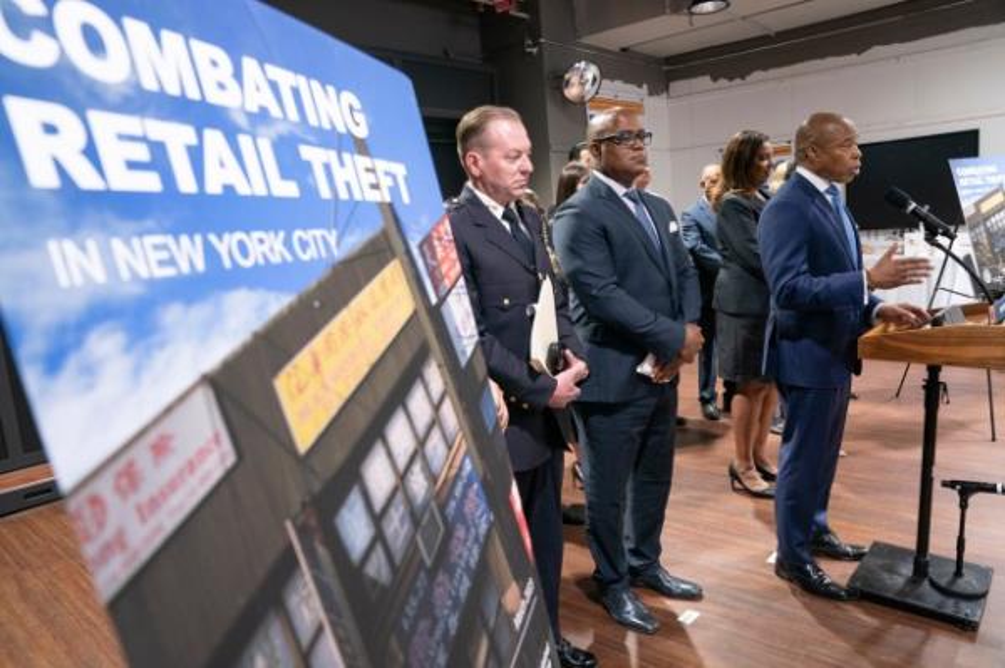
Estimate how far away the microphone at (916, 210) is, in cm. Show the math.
Edges: (888, 188), (952, 239)
Actual size across the view ~ 23.4 cm
Size in pixels = sqrt((952 - 888)**2 + (239 - 188)**2) = 82 px
Focal length ~ 670 px
Distance from the camera = focal length * actual size / size in pixels = 670 * 23.4 / 82 = 191.2 cm
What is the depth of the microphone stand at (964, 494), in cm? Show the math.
Edges: (974, 481), (957, 597)
Actual size across the view ~ 37.1 cm
Size in pixels = sqrt((974 - 957)**2 + (597 - 481)**2) = 117 px
Distance from the camera = focal length * actual size / size in pixels = 670 * 37.1 / 117 = 212.5 cm
